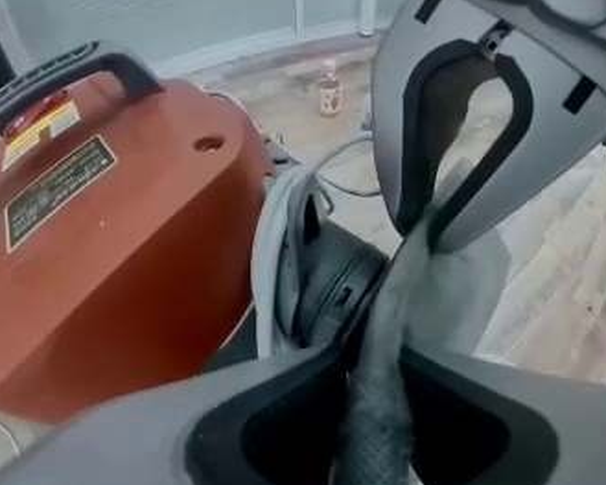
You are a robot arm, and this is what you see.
Answer this for the image: the spot at (360, 13) closer to the camera than the spot at (120, 137)? no
Answer this for the image: the spot at (382, 87) closer to the camera than the spot at (183, 45)? yes
Give me the depth of the spot at (244, 246). Roughly is fine. about 0.12 metres
How much distance separates the camera from the spot at (150, 133)? Roughly is fine. about 0.12 metres
Distance from the spot at (360, 13) to the spot at (120, 137)? Roughly is fine. about 1.49 metres
how far away is the spot at (172, 144) from the camera in this shot
Roughly is fine. about 0.11 metres
